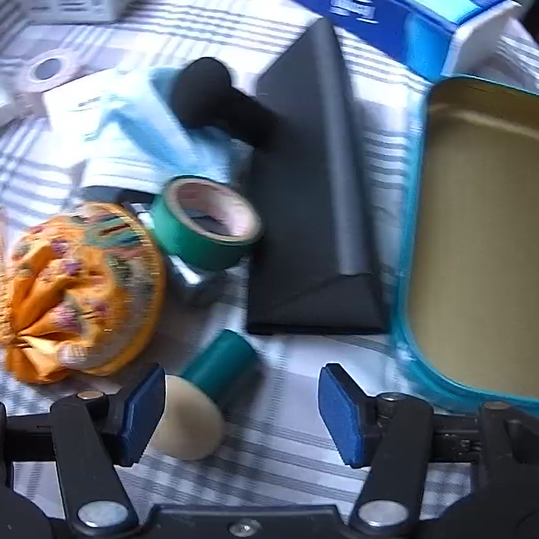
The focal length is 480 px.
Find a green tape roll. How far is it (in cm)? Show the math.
Pixel: (175, 240)
Endpoints: (157, 198), (251, 248)
Apparent size = sqrt((251 - 157)^2 + (248 - 198)^2) = 106 px
Physical size ≈ 4.6 cm
Distance = focal length * physical size / apparent size = 480 * 4.6 / 106 = 20.8 cm
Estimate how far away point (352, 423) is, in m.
0.10
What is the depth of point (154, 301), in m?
0.20
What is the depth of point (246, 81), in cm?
30.4
